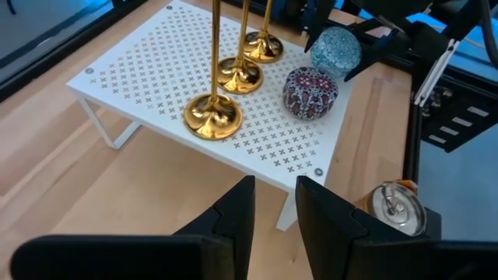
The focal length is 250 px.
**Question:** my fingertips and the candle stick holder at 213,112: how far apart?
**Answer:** 187 millimetres

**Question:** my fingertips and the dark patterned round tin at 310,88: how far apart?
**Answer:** 202 millimetres

